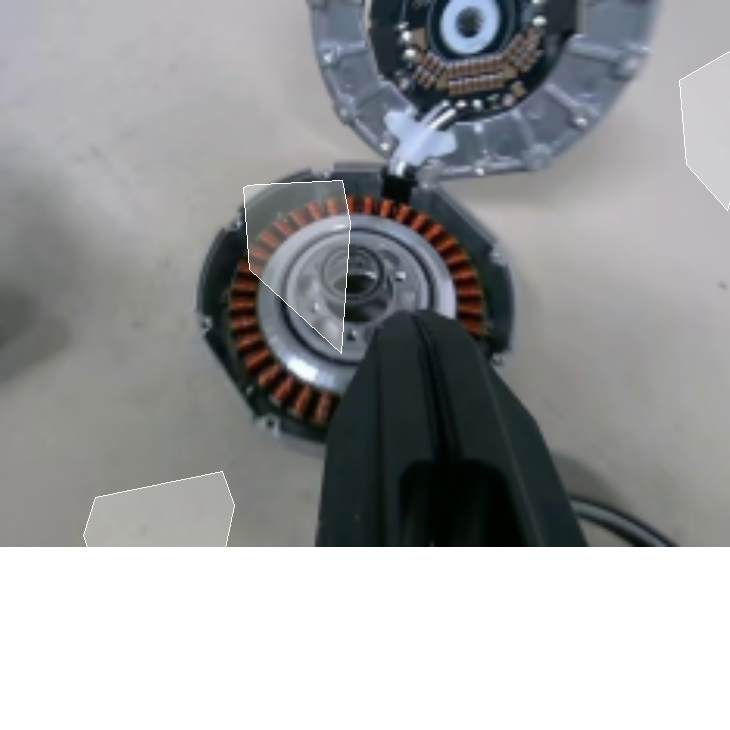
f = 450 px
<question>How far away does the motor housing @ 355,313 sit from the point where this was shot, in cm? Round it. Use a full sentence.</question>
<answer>The depth of the motor housing @ 355,313 is 14 cm.</answer>
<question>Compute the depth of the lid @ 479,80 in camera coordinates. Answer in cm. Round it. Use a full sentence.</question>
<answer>In this image, the depth of the lid @ 479,80 is roughly 14 cm.</answer>
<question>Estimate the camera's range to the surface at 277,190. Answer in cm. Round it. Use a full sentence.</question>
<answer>The depth of the surface at 277,190 is 15 cm.</answer>
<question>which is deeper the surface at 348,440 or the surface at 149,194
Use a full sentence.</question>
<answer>Of the two, the surface at 348,440 and the surface at 149,194, the farther is the surface at 149,194.</answer>
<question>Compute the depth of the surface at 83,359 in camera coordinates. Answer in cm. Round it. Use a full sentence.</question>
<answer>The camera's distance to the surface at 83,359 comes out to 15 cm.</answer>
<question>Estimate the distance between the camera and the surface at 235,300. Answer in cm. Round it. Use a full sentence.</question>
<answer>From the viewpoint of this photo, the surface at 235,300 is 14 cm away.</answer>
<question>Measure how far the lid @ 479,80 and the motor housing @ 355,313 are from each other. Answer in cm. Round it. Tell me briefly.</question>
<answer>Straight-line distance, the lid @ 479,80 to the motor housing @ 355,313: 8 cm.</answer>
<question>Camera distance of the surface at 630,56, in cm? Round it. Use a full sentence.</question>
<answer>The distance between the lens and the surface at 630,56 is 12 cm.</answer>
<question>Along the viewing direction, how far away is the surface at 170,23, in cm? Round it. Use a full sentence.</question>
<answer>From the look of it, the surface at 170,23 is 23 cm from the camera.</answer>
